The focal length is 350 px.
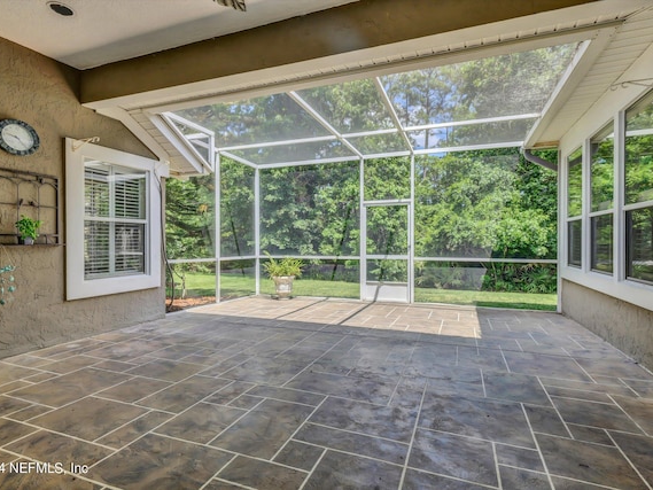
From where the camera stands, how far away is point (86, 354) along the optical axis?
3.34 metres

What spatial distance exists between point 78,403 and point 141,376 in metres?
0.49

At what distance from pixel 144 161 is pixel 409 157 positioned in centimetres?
438

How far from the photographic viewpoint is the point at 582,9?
212 centimetres

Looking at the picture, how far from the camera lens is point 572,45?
9.42 feet

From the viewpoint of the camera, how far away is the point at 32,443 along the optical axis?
1.84 metres

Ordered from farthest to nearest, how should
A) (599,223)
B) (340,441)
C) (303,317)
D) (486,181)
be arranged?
(486,181), (303,317), (599,223), (340,441)

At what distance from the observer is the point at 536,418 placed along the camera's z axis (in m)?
2.09

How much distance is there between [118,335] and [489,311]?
5121 millimetres

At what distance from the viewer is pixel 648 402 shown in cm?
228

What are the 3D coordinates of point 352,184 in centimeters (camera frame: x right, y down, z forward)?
(54, -123, 704)

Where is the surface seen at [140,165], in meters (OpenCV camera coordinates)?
(-2.36, -1.01, 4.46)

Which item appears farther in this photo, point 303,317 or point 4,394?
point 303,317

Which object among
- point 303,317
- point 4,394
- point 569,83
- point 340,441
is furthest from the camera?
point 303,317

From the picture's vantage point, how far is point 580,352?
3366 millimetres

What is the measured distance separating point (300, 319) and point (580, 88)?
4209 millimetres

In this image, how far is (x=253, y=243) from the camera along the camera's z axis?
735 centimetres

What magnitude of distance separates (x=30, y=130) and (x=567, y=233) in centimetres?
672

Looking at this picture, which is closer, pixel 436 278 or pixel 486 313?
pixel 486 313

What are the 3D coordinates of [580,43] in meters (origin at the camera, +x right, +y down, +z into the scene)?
(2.04, -1.62, 2.77)

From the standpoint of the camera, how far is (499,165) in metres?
6.09

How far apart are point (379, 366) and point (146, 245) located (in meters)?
3.43

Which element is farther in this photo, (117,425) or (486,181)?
(486,181)
